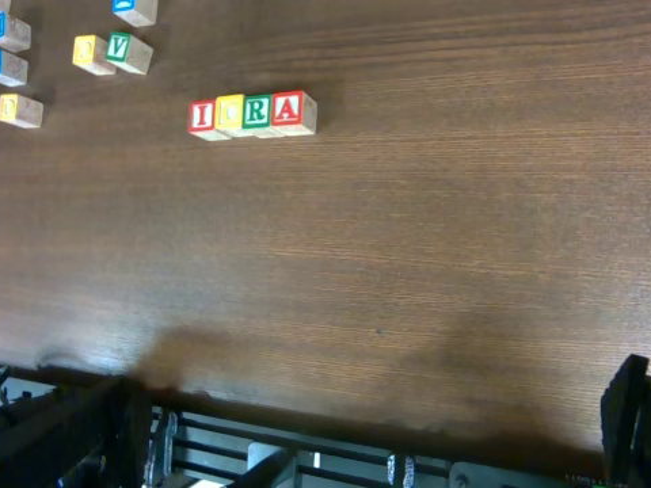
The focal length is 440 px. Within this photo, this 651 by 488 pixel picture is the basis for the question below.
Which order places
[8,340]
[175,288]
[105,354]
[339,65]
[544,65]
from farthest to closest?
[8,340], [105,354], [175,288], [339,65], [544,65]

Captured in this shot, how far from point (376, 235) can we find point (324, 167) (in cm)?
8.0

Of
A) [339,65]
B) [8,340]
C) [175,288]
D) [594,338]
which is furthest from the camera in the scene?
[8,340]

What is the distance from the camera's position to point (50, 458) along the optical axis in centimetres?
6.8

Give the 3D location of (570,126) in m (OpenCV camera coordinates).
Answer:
(0.187, -0.090, 0.323)

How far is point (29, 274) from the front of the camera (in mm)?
551

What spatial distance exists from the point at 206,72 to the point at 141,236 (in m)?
0.19

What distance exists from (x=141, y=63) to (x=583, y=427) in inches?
21.19

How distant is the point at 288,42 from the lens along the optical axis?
1.399 ft

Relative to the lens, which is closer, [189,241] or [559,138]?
[559,138]

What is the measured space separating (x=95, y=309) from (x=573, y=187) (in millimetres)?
494

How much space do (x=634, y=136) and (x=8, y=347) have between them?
2.273ft

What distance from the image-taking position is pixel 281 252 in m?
0.42

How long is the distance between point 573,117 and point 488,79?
7.2cm

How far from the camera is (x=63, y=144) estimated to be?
0.54m

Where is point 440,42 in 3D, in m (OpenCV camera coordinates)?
(0.098, -0.171, 0.367)

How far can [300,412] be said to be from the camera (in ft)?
1.31

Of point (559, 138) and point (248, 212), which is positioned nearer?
point (559, 138)

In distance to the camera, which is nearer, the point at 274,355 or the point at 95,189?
the point at 274,355

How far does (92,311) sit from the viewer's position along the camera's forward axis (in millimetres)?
507

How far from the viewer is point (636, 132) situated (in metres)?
0.30

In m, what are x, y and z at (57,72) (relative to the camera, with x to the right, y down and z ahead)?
(-0.325, -0.209, 0.551)

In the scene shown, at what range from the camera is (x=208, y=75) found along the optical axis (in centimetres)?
46.1
